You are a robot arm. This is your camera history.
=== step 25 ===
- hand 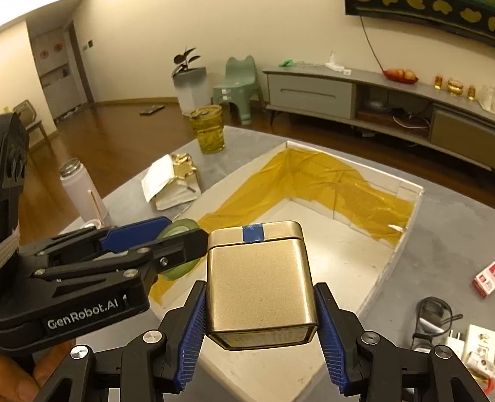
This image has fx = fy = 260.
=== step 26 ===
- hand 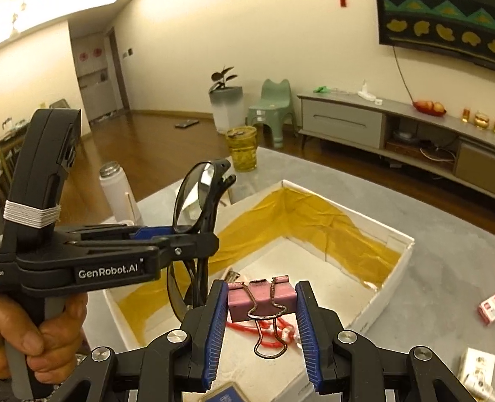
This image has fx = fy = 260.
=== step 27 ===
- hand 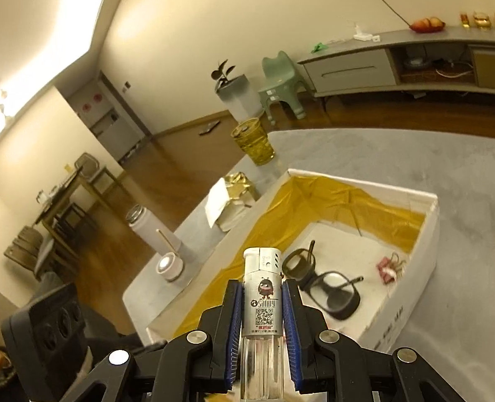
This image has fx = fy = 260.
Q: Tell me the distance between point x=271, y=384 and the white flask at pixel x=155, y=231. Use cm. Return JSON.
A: {"value_cm": 51.0}
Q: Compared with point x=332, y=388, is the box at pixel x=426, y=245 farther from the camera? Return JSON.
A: {"value": true}
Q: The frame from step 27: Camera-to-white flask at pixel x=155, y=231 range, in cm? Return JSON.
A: {"value_cm": 55.4}
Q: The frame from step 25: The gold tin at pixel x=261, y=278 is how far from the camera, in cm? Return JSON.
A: {"value_cm": 9.8}
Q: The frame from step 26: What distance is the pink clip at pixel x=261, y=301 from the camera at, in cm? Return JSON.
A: {"value_cm": 10.3}
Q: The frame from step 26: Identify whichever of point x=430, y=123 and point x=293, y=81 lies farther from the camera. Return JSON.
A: {"value": "point x=293, y=81"}
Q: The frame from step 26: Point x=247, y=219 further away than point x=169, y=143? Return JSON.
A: {"value": false}
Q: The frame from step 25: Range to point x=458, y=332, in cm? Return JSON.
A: {"value_cm": 20.6}
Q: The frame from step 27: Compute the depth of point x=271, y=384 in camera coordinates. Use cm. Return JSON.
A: {"value_cm": 9.3}
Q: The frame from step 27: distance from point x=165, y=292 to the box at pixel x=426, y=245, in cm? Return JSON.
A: {"value_cm": 48.2}
